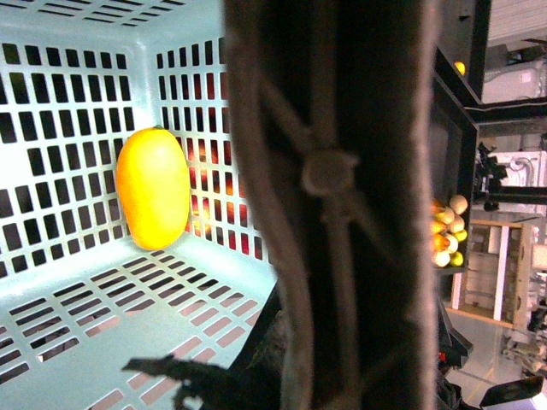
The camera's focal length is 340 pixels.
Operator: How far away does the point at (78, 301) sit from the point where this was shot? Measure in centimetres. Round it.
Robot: roughly 28 centimeters
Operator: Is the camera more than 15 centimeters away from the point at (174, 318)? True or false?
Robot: true
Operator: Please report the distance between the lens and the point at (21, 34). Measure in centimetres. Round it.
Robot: roughly 24 centimeters
